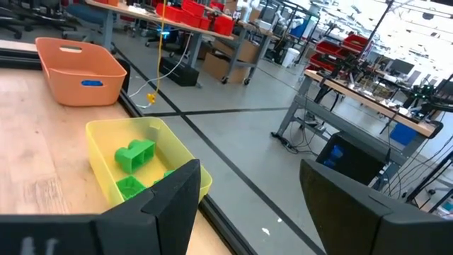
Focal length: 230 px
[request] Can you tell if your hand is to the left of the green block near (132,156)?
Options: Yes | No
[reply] No
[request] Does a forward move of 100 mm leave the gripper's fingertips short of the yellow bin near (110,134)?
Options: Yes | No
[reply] Yes
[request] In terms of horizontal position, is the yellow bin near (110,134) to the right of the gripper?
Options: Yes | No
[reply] No
